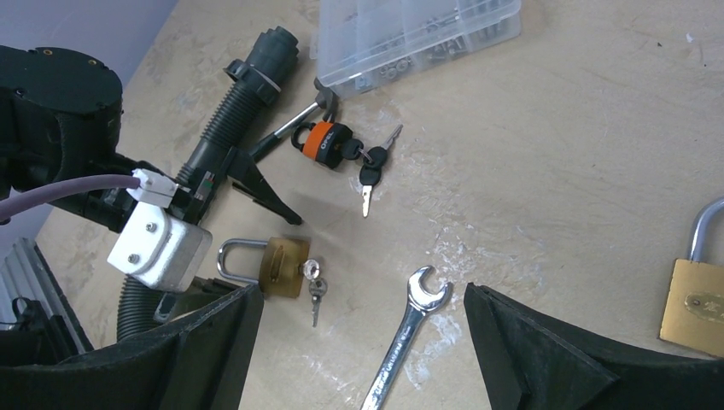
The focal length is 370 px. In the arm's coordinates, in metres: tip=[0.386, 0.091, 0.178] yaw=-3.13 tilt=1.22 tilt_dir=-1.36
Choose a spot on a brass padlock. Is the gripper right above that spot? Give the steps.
Brass padlock: pixel (692, 324)
Where the gripper would land: (466, 337)
Offset right in the picture ≈ 0.134 m
Offset up in the picture ≈ -0.003 m
Picture right, in the arm's axes = (cos(yaw), sin(yaw)) = (cos(-3.13), sin(-3.13)) = (-1.000, -0.012)
Picture up, in the arm's axes = (-sin(yaw), cos(yaw)) = (0.012, -1.000)
Move = offset right * picture right + offset up * picture up = 0.134 * (-1.000, -0.012) + (-0.003) * (0.012, -1.000) = (-0.134, 0.001) m
Goal = tip + move = (0.386, 0.091) + (-0.134, 0.001) = (0.252, 0.092) m
Distance to move = sqrt((-0.134)^2 + 0.001^2) = 0.134 m
Lined up (within 0.02 m)? 0.134 >= 0.02, so no
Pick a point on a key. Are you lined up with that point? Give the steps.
Key: pixel (318, 285)
Where the gripper would land: (466, 337)
Offset right in the picture ≈ -0.135 m
Offset up in the picture ≈ 0.055 m
Picture right, in the arm's axes = (cos(yaw), sin(yaw)) = (cos(-3.13), sin(-3.13)) = (-1.000, -0.012)
Picture up, in the arm's axes = (-sin(yaw), cos(yaw)) = (0.012, -1.000)
Move = offset right * picture right + offset up * picture up = -0.135 * (-1.000, -0.012) + 0.055 * (0.012, -1.000) = (0.136, -0.053) m
Goal = tip + move = (0.386, 0.091) + (0.136, -0.053) = (0.522, 0.038) m
Distance to move = sqrt(0.136^2 + (-0.053)^2) = 0.146 m
Lined up (within 0.02 m)? 0.146 >= 0.02, so no
